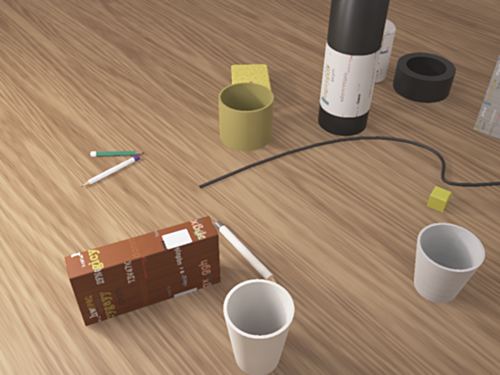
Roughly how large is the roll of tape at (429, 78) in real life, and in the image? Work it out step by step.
Real span ≈ 10.6 cm
Endpoints: (395, 71), (451, 83)
Apparent span = √((451 - 395)² + (83 - 71)²) = 57 px
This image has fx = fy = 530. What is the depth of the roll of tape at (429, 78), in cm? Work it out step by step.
Depth = focal length · real span / apparent span = 530 · 10.6 / 57 = 98.6 cm
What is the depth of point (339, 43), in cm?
82.8
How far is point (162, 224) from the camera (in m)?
0.771
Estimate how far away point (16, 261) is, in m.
0.717
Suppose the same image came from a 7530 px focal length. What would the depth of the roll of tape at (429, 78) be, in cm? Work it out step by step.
Depth = focal length · real span / apparent span = 7530 · 10.6 / 57 = 1400.3 cm
